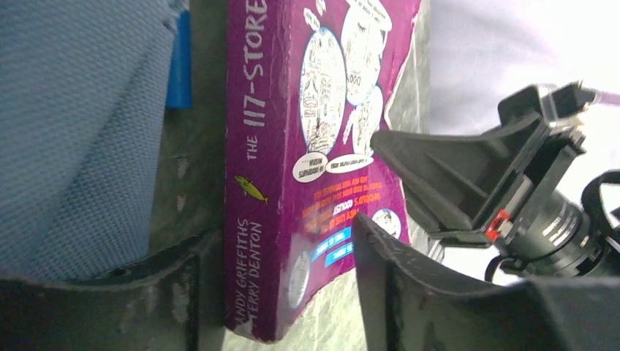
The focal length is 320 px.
which farther the spot at pixel (276,325) or the spot at pixel (580,90) = The spot at pixel (580,90).
range to the spot at pixel (272,277) = 11.6 cm.
est. distance the spot at pixel (229,219) to the spot at pixel (276,325) = 4.4 cm.
depth to the spot at pixel (120,269) = 7.7 cm.
Euclidean the spot at pixel (441,213)–the spot at pixel (580,90) = 14.1 cm.
